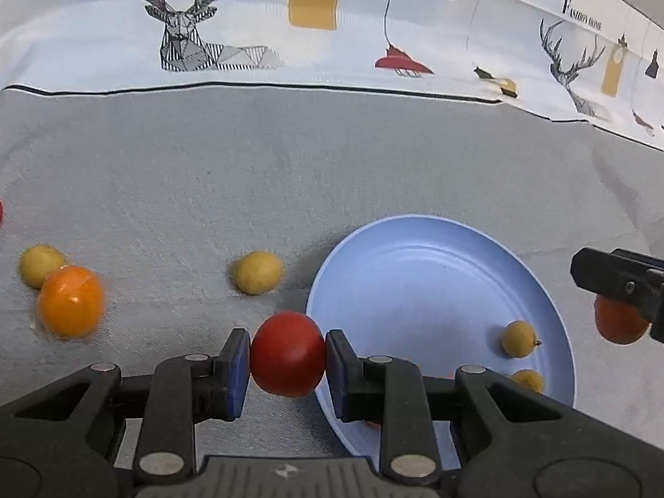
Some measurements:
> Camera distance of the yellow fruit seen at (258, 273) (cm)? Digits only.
26.0
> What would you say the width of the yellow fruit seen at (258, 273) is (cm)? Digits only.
3.2
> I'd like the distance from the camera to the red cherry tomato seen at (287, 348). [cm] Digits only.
14.2
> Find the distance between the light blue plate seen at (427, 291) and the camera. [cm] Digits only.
29.2
